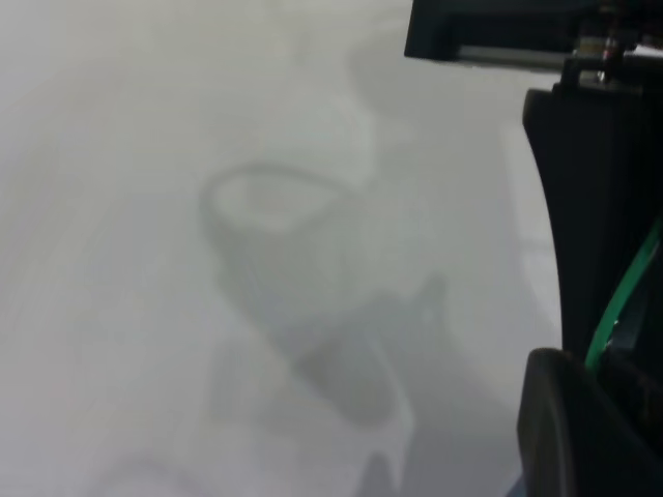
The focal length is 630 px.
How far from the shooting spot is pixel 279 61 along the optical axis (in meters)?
0.30

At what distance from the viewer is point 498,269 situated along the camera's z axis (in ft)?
0.84

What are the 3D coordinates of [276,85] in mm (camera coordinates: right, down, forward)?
(-28, -78, 290)

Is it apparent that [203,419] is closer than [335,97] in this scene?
Yes

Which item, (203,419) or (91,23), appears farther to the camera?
(91,23)

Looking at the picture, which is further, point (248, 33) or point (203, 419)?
point (248, 33)

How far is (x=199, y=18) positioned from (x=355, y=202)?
0.13 meters

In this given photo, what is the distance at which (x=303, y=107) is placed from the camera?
0.935 ft

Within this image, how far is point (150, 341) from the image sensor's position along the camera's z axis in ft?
0.75

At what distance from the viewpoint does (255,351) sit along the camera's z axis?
231 mm

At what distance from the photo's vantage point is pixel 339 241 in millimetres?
255

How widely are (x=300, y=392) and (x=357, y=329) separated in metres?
0.03

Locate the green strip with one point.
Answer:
(621, 301)

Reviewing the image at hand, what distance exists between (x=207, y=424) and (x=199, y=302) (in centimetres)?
4.5

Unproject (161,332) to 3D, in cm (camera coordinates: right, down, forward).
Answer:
(-6.4, 2.8, 23.0)

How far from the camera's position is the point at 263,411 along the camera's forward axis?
221 millimetres

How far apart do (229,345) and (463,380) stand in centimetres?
8.7

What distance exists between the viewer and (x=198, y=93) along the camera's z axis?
282 millimetres
